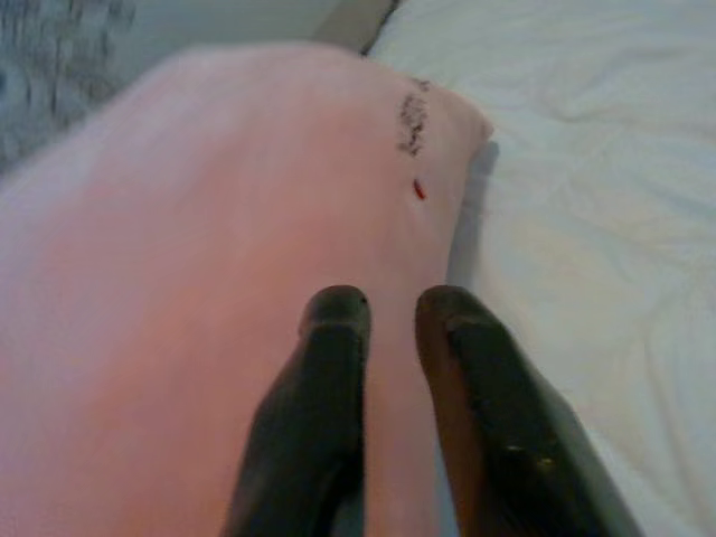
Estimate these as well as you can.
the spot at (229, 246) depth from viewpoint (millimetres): 162
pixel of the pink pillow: (225, 201)
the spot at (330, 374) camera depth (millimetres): 66
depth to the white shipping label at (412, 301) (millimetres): no white shipping label in this image
